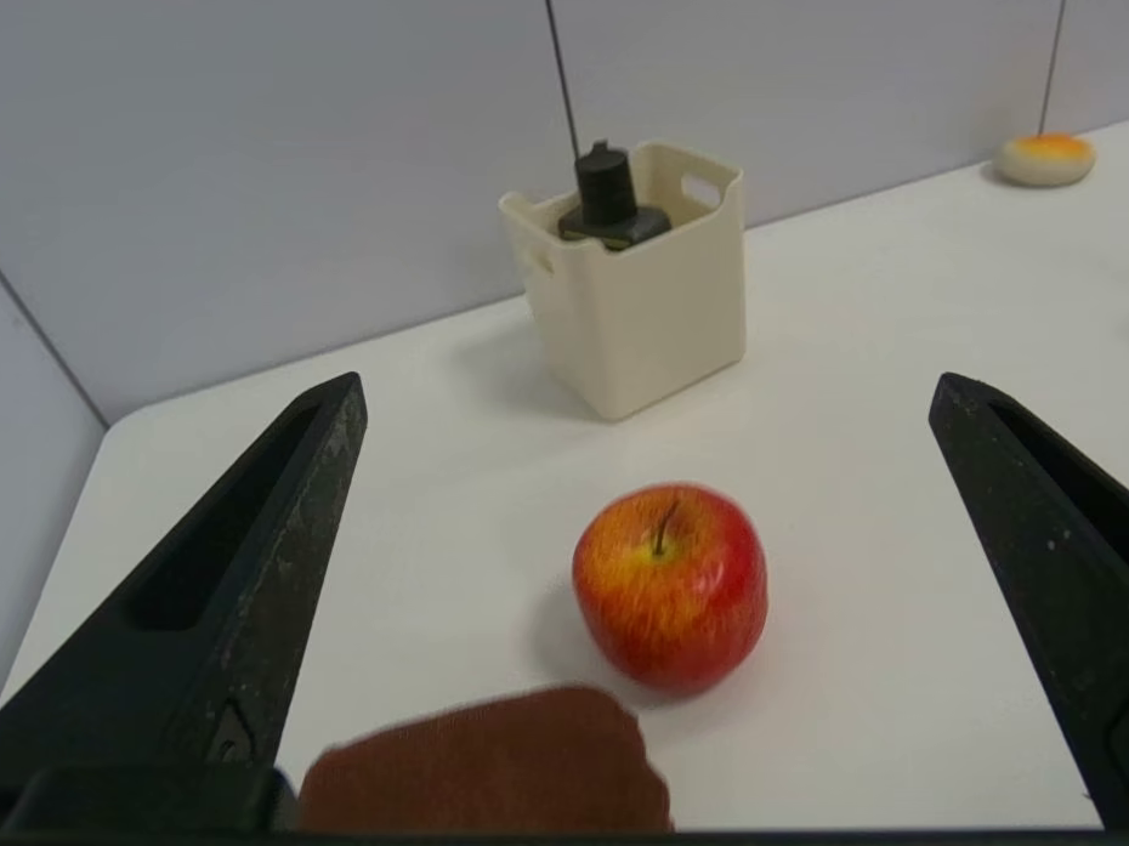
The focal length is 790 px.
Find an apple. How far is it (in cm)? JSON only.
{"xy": [669, 586], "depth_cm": 29.0}
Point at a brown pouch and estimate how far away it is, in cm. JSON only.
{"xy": [488, 767], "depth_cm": 24.6}
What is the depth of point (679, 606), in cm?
28.7
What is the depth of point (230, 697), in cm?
7.6
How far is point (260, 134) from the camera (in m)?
0.513
